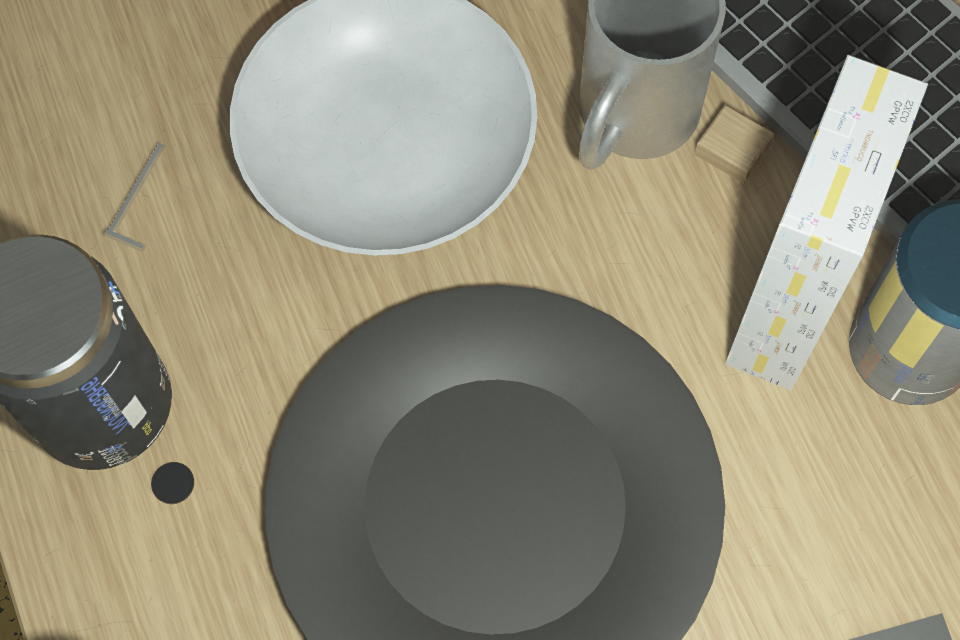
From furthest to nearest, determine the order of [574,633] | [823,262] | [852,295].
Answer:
[852,295] → [574,633] → [823,262]

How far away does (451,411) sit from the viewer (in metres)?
0.862

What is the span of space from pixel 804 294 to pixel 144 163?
383mm

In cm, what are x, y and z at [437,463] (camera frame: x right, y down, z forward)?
(-2.2, 7.4, 85.2)

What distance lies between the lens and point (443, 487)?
0.848 meters

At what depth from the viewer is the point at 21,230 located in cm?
90.6

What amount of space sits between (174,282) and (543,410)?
0.699 ft

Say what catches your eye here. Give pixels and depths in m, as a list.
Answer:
- jar [76,356]: 0.726 m
- box [827,220]: 0.701 m

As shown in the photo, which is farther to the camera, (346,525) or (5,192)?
(5,192)

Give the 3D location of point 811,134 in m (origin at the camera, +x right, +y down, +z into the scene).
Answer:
(0.183, -0.102, 0.905)

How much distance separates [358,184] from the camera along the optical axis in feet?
2.981

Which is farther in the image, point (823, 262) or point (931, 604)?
point (931, 604)

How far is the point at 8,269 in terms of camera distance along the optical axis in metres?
0.740

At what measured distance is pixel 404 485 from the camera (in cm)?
84.8

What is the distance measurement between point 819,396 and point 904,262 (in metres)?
0.125

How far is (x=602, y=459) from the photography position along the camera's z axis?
0.852 metres

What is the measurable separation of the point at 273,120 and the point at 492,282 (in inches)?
6.02

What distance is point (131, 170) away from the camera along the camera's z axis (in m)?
0.918
